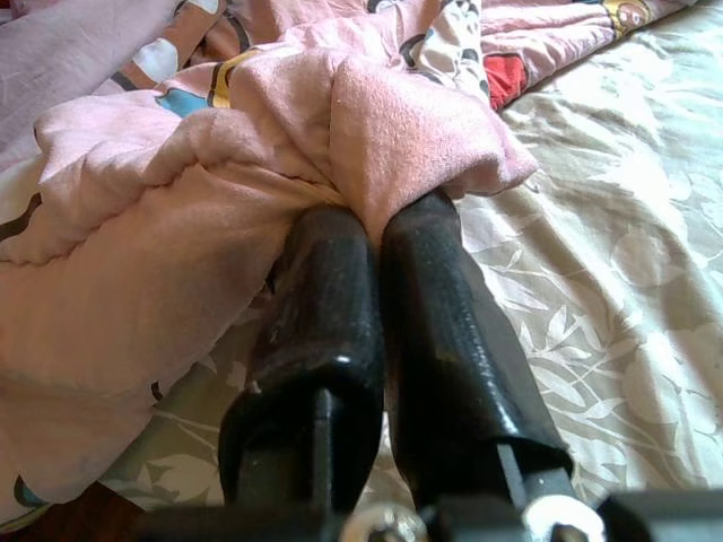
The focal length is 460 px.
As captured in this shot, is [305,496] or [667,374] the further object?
[667,374]

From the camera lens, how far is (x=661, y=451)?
0.30 m

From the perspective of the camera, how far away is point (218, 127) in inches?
3.86

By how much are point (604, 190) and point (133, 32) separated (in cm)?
43.6

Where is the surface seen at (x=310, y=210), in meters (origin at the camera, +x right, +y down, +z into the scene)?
(-0.009, -0.010, 0.082)

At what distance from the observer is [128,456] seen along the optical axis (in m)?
0.30

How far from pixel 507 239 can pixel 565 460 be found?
0.32 meters

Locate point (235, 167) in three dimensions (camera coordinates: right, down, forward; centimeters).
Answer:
(-2.6, -2.1, 9.6)

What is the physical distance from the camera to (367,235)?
73 millimetres

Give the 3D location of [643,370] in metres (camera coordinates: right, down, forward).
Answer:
(0.206, 0.075, 0.324)

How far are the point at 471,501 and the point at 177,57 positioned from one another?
432 mm

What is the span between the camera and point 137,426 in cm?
27.3

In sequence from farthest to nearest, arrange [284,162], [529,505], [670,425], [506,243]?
[506,243] > [670,425] > [284,162] > [529,505]

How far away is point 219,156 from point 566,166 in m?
0.39

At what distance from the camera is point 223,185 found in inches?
3.82

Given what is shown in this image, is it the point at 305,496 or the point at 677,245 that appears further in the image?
the point at 677,245

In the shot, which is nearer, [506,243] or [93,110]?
[93,110]

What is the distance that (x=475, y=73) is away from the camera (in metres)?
0.39

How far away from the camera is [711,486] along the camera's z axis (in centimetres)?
29.3

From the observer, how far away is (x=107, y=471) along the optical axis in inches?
11.88

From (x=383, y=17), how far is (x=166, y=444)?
414 mm

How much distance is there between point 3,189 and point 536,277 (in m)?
0.35

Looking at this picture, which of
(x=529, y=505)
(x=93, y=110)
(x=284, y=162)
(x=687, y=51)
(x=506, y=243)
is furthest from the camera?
(x=687, y=51)
